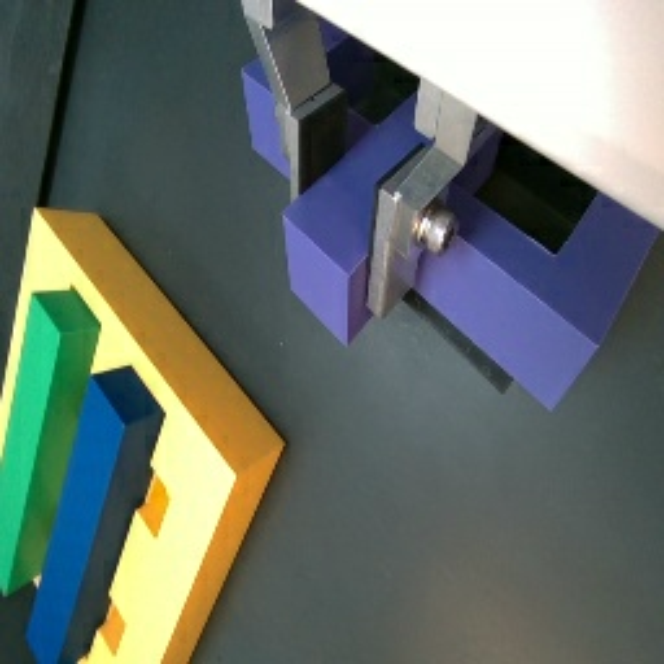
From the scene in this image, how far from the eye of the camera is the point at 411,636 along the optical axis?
0.248 m

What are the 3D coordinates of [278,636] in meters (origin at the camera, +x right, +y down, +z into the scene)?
(-0.034, 0.168, 0.299)

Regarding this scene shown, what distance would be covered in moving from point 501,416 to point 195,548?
0.191m

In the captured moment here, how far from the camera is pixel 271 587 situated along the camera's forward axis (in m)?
0.298

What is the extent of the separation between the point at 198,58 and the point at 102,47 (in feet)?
0.363

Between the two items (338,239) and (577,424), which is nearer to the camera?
(338,239)

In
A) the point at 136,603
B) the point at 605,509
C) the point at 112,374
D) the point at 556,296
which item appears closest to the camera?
the point at 556,296

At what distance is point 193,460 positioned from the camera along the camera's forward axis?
0.813 ft

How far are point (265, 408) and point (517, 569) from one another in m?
0.170

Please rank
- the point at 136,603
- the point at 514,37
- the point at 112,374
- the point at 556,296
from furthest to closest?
the point at 136,603
the point at 112,374
the point at 556,296
the point at 514,37

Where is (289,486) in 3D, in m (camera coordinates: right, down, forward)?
(-0.024, 0.079, 0.282)

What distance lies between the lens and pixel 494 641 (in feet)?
0.736

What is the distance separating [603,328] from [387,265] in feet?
0.227

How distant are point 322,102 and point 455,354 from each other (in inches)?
4.97

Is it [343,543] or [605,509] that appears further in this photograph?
[343,543]

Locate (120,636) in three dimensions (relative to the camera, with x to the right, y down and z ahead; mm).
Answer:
(-162, 180, 320)

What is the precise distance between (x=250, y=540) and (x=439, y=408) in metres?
0.166

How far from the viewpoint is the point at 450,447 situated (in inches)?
8.93

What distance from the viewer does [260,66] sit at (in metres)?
0.194

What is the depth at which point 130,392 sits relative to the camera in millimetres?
254

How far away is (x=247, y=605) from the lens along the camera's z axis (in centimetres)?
31.1

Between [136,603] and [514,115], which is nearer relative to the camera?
[514,115]

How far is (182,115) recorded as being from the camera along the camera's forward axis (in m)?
0.299
